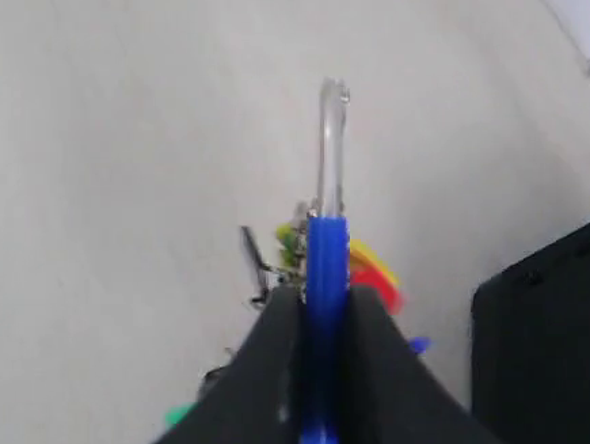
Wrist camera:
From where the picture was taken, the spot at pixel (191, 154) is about 33.6 centimetres away.
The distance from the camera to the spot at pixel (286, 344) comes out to 9.5 centimetres.
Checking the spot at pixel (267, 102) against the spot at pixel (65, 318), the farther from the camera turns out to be the spot at pixel (267, 102).
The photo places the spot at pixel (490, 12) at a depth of 45.7 centimetres.
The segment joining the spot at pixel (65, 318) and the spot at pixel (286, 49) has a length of 19.1 centimetres.
